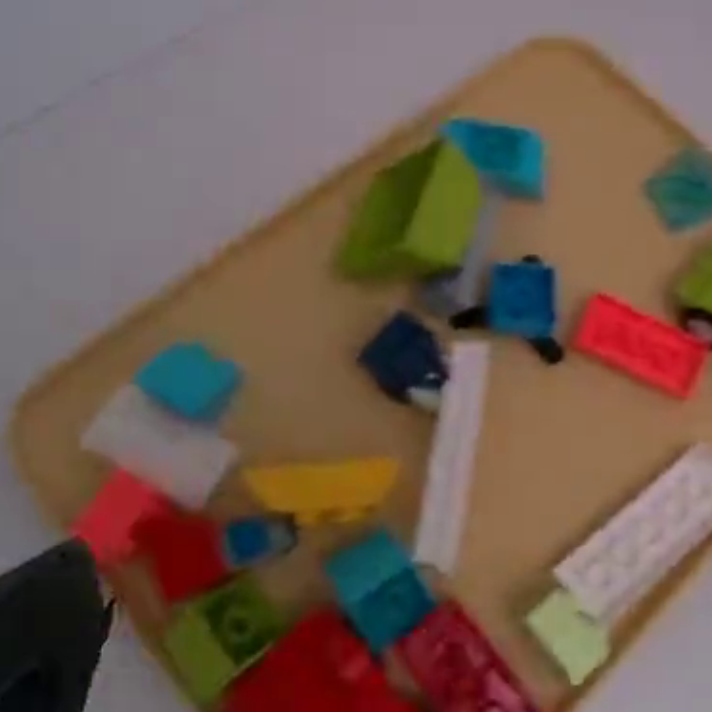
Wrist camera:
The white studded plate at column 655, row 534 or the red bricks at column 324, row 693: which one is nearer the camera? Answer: The red bricks
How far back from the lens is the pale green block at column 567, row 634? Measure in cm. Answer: Roughly 30.2 centimeters
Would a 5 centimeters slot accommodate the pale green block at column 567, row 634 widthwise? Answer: Yep
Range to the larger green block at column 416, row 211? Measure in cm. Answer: Roughly 35.7 centimeters
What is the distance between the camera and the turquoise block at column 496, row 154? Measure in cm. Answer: Roughly 40.0 centimeters
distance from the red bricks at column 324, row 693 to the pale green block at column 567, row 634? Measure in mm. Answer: Roughly 99 millimeters
